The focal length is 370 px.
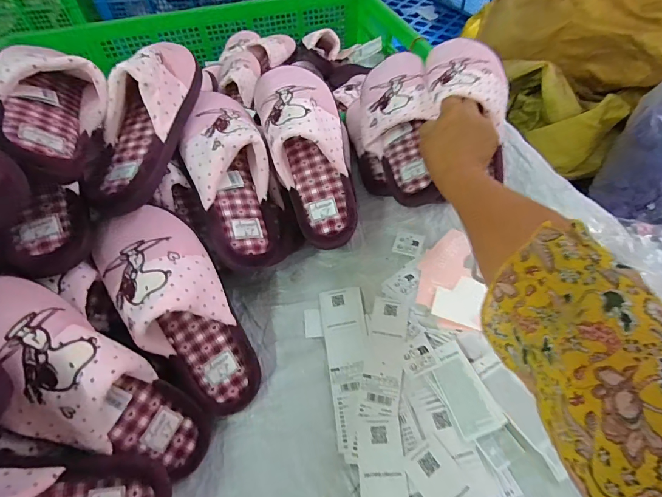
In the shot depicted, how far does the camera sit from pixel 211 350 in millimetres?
397

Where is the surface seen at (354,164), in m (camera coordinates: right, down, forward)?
(0.038, -0.137, 0.613)

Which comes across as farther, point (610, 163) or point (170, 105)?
point (610, 163)

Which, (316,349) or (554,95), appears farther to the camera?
(554,95)

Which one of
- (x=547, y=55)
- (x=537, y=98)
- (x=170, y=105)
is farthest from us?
(x=547, y=55)

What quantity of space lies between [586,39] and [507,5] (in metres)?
0.290

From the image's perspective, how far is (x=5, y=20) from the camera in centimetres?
132.2

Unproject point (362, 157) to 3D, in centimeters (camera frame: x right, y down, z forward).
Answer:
(5.2, -15.0, 61.2)

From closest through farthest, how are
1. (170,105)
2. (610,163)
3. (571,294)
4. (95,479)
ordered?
1. (571,294)
2. (95,479)
3. (170,105)
4. (610,163)

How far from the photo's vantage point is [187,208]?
46.1 centimetres

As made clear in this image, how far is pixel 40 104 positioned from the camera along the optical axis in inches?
14.64

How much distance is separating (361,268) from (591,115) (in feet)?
2.824

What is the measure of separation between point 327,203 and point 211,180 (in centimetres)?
13.8

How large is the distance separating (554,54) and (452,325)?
111.2 centimetres

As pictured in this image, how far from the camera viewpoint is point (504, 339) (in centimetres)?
30.4

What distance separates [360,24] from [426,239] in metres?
0.902

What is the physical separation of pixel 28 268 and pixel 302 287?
28.7 cm

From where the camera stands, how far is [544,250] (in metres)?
0.271

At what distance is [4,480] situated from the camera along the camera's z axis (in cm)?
27.1

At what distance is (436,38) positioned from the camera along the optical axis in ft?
5.548

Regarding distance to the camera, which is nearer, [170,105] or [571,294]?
[571,294]

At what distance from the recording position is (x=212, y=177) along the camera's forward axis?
1.343ft

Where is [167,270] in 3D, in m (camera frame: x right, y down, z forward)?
(-0.160, 0.021, 0.365)
